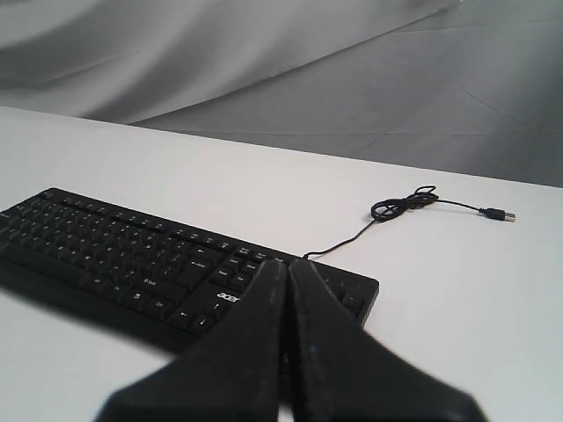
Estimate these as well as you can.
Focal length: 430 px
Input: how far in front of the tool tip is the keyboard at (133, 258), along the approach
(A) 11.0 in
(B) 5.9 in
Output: (A)
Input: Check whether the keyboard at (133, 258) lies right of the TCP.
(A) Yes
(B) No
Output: (B)
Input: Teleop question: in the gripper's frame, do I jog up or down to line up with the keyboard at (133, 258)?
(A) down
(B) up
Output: (A)
